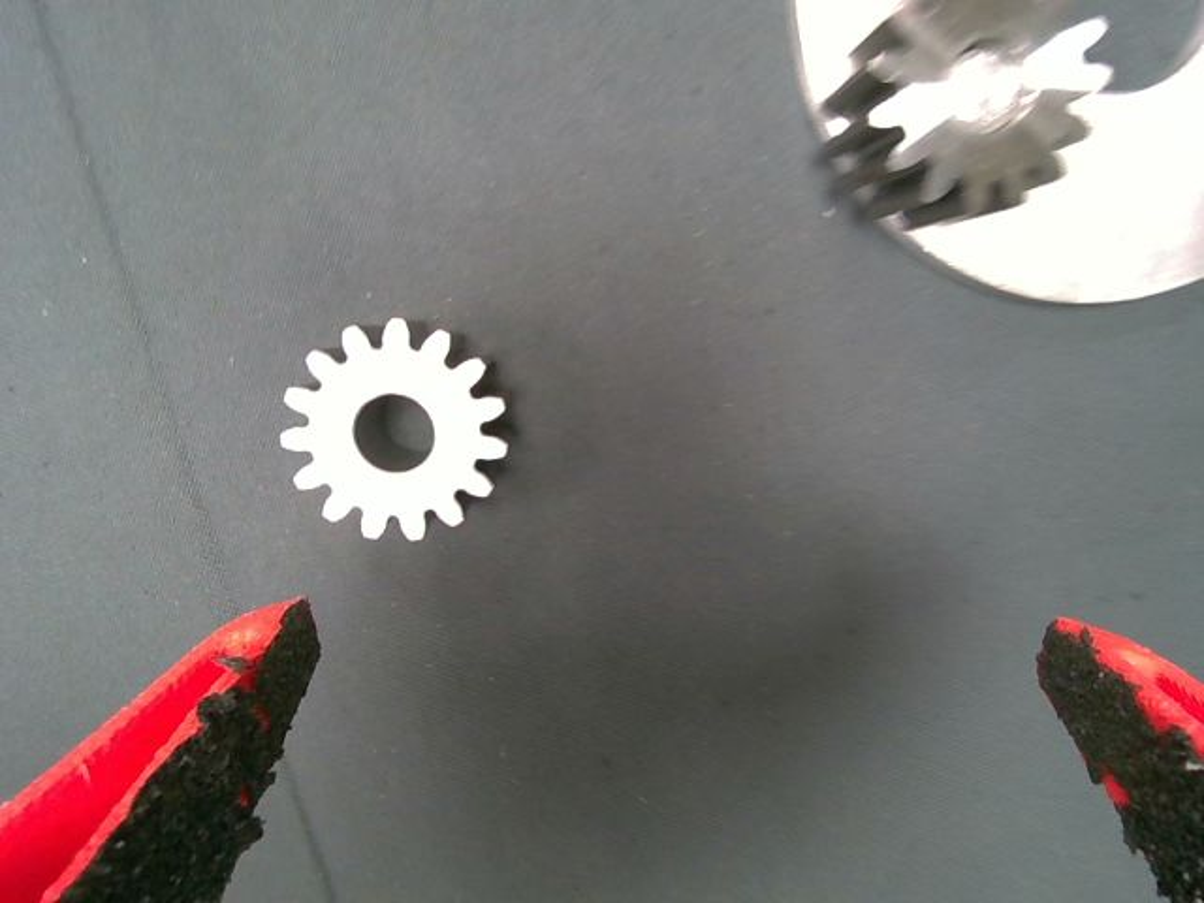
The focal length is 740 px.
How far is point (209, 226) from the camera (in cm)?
15.7
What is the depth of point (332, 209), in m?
0.16
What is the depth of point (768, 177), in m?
0.17
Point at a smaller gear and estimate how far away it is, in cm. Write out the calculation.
Position in the image: (358, 461)
Edge pixels: (359, 509), (437, 332)
Size in pixels = sqrt((437 - 359)**2 + (509 - 332)**2) = 193 px
Physical size ~ 3.8 cm
Depth = focal length * physical size / size in pixels = 740 * 3.8 / 193 = 14.6 cm
